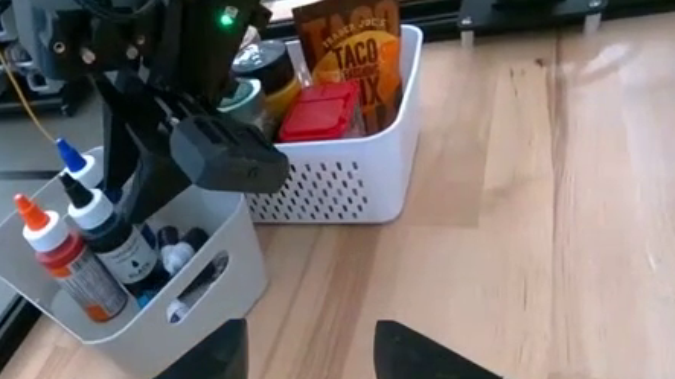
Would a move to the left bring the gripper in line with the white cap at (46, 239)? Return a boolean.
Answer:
true
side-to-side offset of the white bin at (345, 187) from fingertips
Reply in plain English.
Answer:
Approximately 4.2 centimetres right.
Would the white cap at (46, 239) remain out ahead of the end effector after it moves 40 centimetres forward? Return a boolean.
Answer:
false
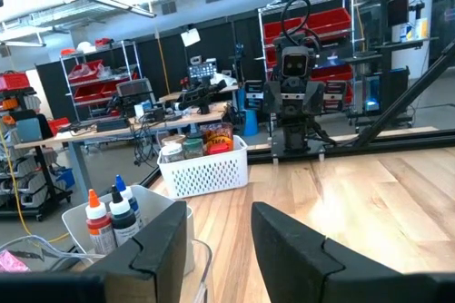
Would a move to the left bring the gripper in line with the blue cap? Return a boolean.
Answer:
true
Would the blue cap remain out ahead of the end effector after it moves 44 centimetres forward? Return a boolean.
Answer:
false
